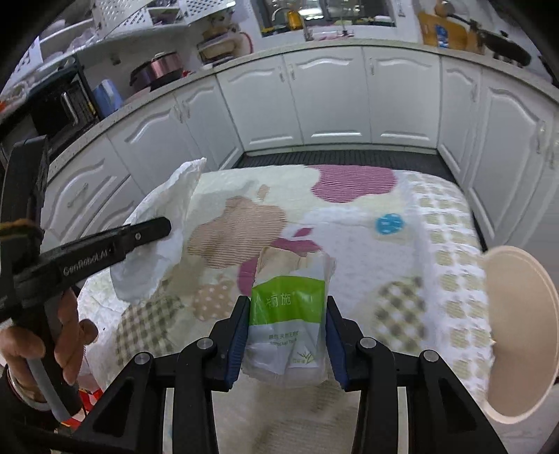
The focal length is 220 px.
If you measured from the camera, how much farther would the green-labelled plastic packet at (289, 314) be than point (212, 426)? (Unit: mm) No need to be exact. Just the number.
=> 55
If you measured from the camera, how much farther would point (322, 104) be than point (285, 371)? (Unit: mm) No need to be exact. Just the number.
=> 985
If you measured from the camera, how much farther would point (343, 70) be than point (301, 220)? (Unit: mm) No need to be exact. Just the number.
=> 619
